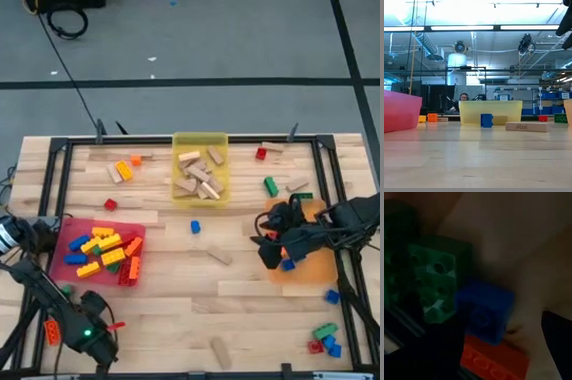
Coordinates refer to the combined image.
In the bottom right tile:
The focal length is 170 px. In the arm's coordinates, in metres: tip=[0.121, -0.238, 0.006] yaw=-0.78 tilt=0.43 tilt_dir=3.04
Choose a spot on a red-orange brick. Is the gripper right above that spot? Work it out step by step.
Red-orange brick: at (494, 359)
Where the gripper would land: (505, 317)
Gap right in the picture ≈ -0.004 m
Gap up in the picture ≈ -0.038 m
Picture right, in the arm's axes = (cos(yaw), sin(yaw)) = (cos(-0.78), sin(-0.78)) = (0.711, -0.703)
Picture up, in the arm's axes = (-sin(yaw), cos(yaw)) = (0.703, 0.711)
Move = gap right × picture right + gap up × picture up = -0.004 × (0.711, -0.703) + (-0.038) × (0.703, 0.711) = (-0.030, -0.024) m
Target = tip + move = (0.121, -0.238) + (-0.030, -0.024) = (0.091, -0.262) m
Length of the move = √((-0.030)² + (-0.024)²) = 0.038 m
Lined up (within 0.02 m)? 0.038 ≥ 0.02, so no
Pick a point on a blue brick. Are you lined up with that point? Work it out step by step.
Blue brick: at (484, 312)
Where the gripper would land: (505, 317)
Gap right in the picture ≈ -0.011 m
Gap up in the picture ≈ 0.009 m
Picture right, in the arm's axes = (cos(yaw), sin(yaw)) = (cos(-0.78), sin(-0.78)) = (0.711, -0.703)
Picture up, in the arm's axes = (-sin(yaw), cos(yaw)) = (0.703, 0.711)
Move = gap right × picture right + gap up × picture up = -0.011 × (0.711, -0.703) + 0.009 × (0.703, 0.711) = (-0.001, 0.014) m
Target = tip + move = (0.121, -0.238) + (-0.001, 0.014) = (0.120, -0.224) m
Length of the move = √((-0.001)² + 0.014²) = 0.014 m
Lined up (within 0.02 m)? 0.014 < 0.02, so yes
